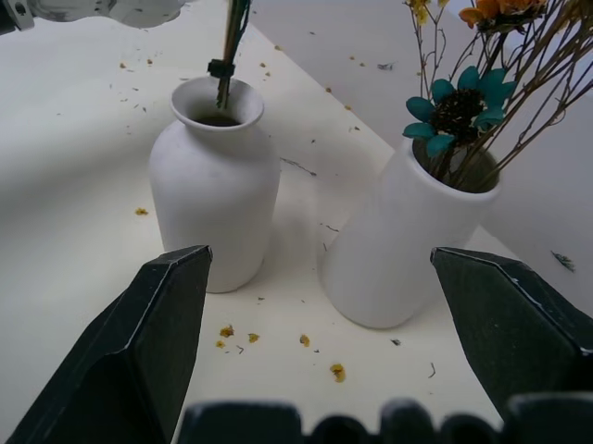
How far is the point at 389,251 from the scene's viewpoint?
0.696 ft

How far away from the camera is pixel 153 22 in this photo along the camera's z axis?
0.865 ft

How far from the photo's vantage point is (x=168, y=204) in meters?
0.204

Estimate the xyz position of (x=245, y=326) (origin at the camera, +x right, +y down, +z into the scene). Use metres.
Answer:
(-0.033, 0.073, 0.258)

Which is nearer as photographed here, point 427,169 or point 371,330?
point 427,169

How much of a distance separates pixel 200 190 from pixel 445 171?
4.86 inches

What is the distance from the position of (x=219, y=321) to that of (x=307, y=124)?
244mm

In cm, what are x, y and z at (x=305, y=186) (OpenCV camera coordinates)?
(1.2, -3.4, 35.1)

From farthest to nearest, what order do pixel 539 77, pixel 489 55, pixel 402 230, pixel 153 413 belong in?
pixel 402 230
pixel 489 55
pixel 539 77
pixel 153 413

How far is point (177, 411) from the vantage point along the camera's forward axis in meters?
0.075

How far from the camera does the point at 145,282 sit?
0.231 feet

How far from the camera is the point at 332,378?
24.8 cm

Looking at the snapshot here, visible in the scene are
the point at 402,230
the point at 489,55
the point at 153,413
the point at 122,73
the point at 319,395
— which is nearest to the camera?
the point at 153,413

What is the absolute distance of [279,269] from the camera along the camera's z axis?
291 mm

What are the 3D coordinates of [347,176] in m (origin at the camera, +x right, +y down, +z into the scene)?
(0.056, -0.046, 0.371)

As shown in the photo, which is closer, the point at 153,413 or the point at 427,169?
the point at 153,413

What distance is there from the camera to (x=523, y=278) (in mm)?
72

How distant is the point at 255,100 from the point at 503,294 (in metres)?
0.156

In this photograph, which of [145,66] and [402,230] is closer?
[402,230]

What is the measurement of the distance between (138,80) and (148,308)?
39.6 cm

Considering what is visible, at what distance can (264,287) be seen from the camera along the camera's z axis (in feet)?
0.916

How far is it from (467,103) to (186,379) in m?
0.153

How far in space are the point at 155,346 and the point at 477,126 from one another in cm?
15.0
